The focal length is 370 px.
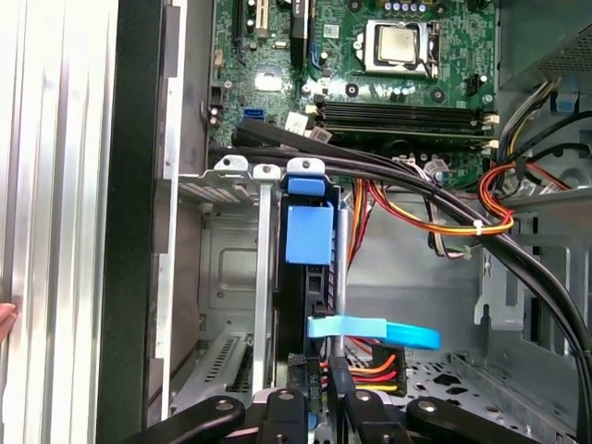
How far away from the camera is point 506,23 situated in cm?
31.7

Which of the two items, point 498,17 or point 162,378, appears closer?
point 162,378

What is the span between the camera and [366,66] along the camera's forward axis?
1.016 ft

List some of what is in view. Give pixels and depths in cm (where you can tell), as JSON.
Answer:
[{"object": "motherboard", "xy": [370, 66], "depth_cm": 31.0}, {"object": "drive cage", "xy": [265, 277], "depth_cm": 16.9}, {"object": "light-blue cable", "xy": [370, 329]}]

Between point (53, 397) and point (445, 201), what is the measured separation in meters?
0.365

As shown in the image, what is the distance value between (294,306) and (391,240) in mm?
180

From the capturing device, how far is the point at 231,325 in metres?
0.316

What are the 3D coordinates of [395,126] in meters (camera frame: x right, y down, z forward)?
(0.084, -0.085, 0.308)

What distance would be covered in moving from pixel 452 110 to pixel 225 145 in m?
0.195

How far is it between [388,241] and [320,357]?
17.8 centimetres

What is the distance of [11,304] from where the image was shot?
31.1 centimetres

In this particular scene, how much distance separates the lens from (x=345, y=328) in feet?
0.522

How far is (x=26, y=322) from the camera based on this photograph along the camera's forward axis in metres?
0.320

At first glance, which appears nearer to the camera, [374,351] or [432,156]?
[374,351]

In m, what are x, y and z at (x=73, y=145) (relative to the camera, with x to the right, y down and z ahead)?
(-0.199, -0.072, 0.324)

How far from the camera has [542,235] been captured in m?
0.252

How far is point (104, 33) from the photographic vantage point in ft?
1.075

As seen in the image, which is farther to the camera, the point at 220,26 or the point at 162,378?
the point at 220,26
